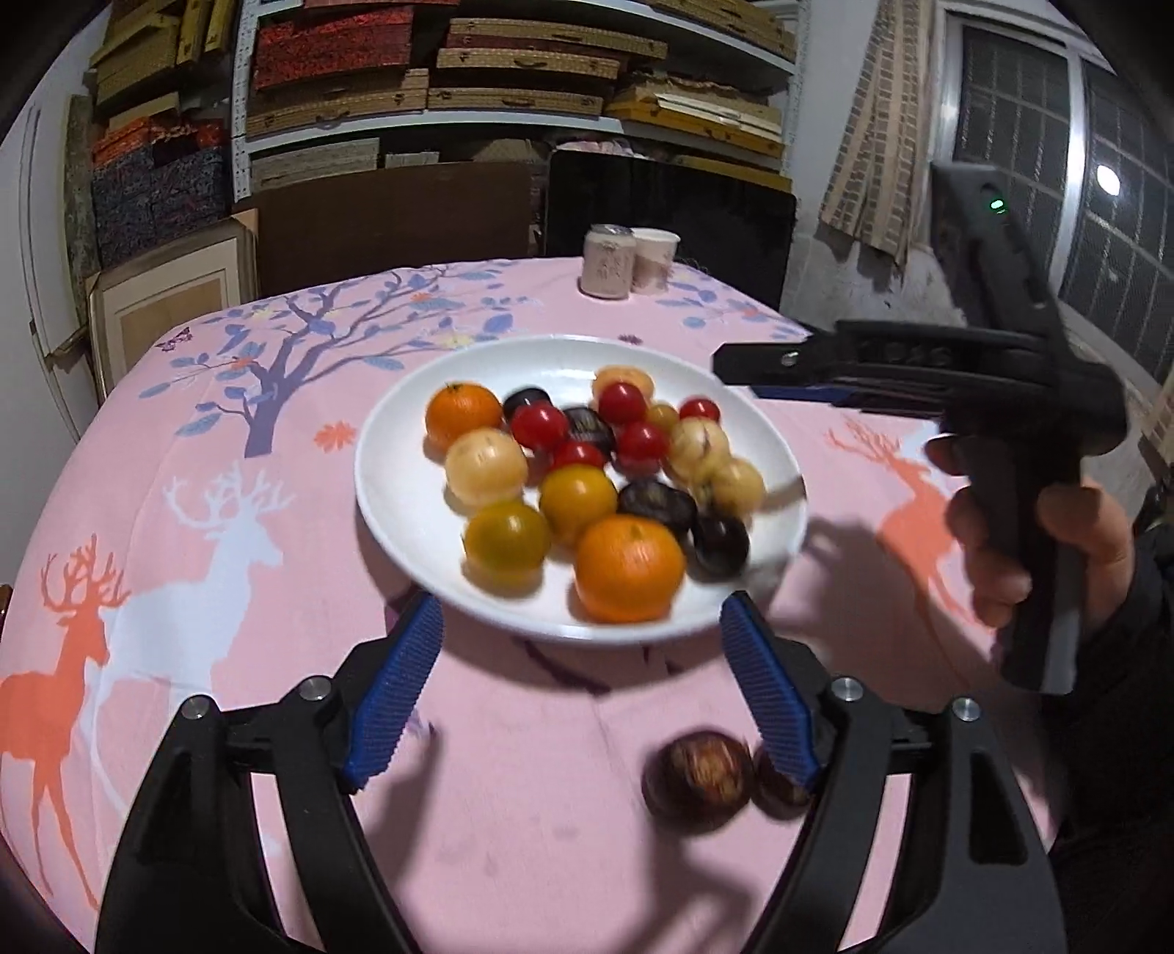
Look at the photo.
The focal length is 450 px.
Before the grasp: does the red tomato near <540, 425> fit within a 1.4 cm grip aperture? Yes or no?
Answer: no
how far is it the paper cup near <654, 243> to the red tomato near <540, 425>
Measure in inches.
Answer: My estimate is 16 in.
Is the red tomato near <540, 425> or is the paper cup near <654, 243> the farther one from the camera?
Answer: The paper cup is the farther one.
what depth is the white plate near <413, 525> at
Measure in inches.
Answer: It's roughly 9 in from the lens.
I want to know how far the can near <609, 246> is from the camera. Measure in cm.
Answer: The camera is 50 cm from the can near <609, 246>.
